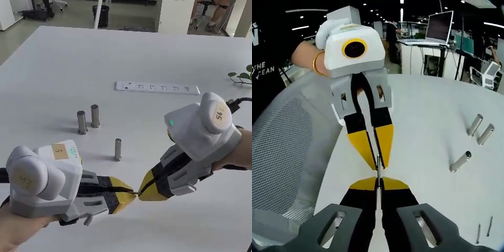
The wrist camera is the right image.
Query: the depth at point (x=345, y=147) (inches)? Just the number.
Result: 9.4
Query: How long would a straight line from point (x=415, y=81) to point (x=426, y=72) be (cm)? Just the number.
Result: 208.0
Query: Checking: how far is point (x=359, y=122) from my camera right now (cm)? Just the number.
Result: 11.8
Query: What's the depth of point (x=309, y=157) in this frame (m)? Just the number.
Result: 0.230
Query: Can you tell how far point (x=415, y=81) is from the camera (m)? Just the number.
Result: 0.430
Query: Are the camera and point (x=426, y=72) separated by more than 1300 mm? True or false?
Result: true
